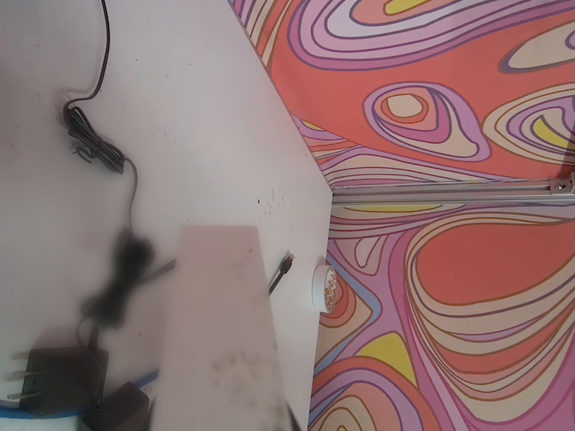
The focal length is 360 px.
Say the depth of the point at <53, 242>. 9.2 inches
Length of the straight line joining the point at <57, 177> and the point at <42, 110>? 1.8 inches
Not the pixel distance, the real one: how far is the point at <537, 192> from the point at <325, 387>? 21.7 inches
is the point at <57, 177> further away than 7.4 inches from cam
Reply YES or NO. YES
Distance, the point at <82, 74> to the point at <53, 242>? 4.9 inches
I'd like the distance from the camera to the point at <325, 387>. 31.4 inches
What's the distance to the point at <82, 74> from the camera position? 10.0 inches
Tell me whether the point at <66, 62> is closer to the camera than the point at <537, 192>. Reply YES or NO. YES
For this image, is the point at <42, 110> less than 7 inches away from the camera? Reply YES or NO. NO
